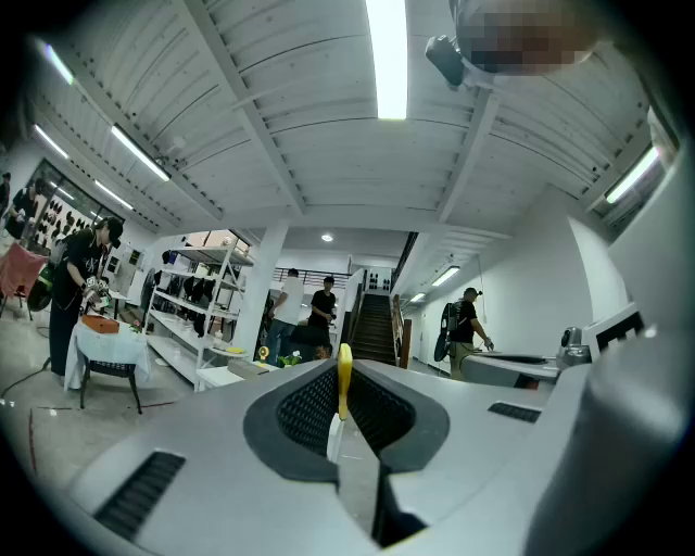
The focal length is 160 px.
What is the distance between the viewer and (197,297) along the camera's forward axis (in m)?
1.631

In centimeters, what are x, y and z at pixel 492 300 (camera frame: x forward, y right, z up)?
(226.2, 255.0, -38.5)

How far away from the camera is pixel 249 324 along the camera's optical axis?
1933 millimetres

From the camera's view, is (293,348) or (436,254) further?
(436,254)

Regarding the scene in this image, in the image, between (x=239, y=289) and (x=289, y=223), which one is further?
(x=289, y=223)

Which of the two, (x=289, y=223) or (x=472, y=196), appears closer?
(x=472, y=196)

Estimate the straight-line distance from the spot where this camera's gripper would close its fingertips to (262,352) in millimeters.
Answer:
1324

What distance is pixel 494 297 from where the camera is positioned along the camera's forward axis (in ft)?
7.262

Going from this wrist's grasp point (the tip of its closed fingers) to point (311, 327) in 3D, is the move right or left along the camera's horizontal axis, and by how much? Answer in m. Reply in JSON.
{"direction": "left", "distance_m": 0.351}

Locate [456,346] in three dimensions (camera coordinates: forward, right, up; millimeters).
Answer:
(2182, 1759, -1088)

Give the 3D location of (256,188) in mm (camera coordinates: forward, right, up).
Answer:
(2134, -1334, 1363)

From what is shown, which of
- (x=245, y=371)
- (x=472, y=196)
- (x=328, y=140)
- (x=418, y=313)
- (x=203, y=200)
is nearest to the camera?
(x=245, y=371)

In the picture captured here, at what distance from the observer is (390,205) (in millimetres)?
2178

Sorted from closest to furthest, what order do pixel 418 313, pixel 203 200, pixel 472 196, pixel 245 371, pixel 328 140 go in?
pixel 245 371, pixel 328 140, pixel 472 196, pixel 203 200, pixel 418 313

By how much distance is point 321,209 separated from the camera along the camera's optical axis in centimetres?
236.4

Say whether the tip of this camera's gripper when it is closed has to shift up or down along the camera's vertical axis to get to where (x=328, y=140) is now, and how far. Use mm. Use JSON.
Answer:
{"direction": "up", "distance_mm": 1463}

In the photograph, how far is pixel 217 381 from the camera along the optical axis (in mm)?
627

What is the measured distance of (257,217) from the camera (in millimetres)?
2580

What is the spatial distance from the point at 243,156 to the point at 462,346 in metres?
4.083

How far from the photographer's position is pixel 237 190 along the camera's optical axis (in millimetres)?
2182

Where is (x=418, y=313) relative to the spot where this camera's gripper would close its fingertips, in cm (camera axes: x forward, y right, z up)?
(554.9, 270.0, -124.4)

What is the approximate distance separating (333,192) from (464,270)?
3.320m

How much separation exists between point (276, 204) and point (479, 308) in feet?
13.528

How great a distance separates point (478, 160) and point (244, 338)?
3401 mm

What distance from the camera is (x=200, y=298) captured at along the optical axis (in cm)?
163.4

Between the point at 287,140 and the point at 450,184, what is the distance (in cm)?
185.9

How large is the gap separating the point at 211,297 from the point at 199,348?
61.1 centimetres
